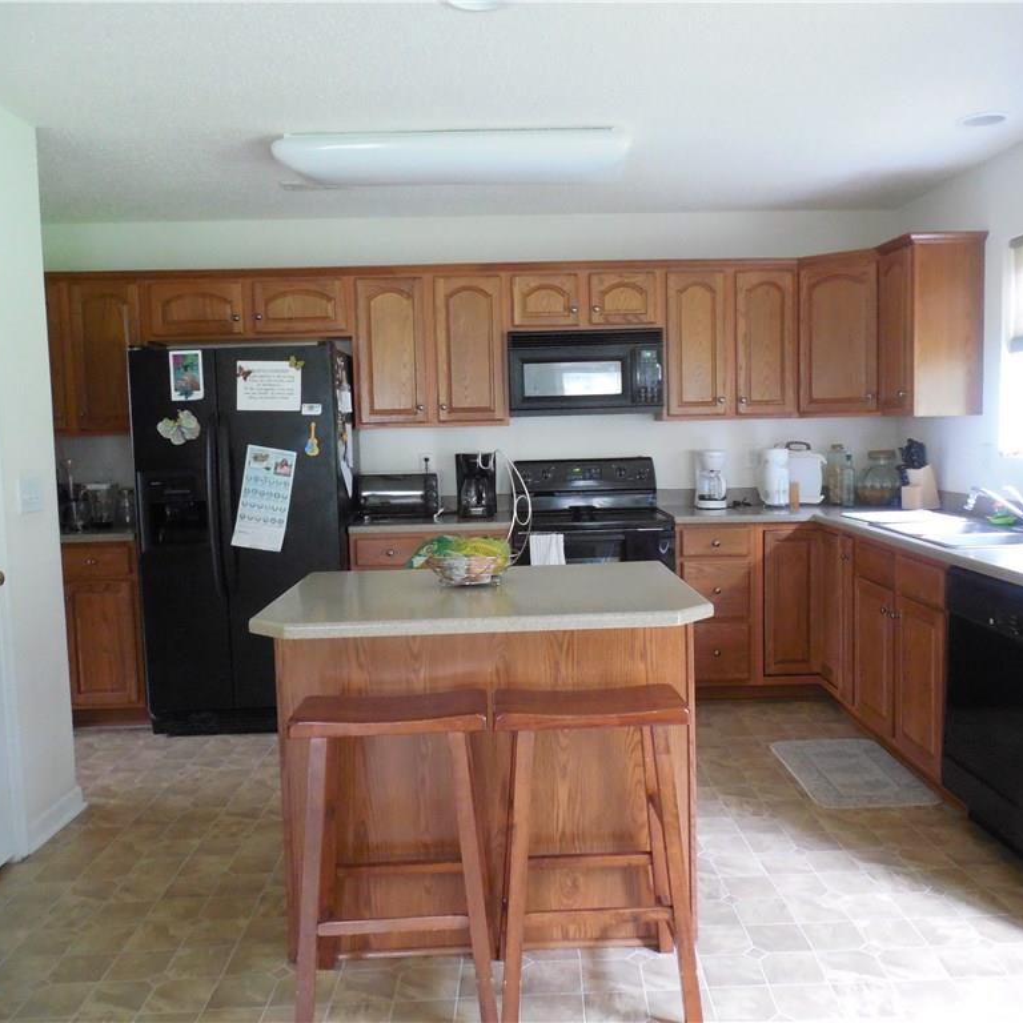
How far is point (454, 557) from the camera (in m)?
2.83
